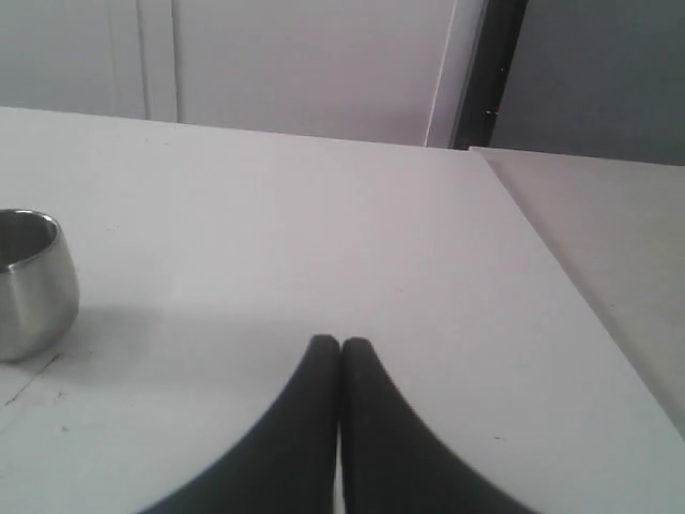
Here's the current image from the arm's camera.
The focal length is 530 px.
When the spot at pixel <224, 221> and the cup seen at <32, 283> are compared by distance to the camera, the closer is the cup seen at <32, 283>.
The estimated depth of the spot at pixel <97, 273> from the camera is 44.7cm.
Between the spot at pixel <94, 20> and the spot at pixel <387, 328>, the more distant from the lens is the spot at pixel <94, 20>.
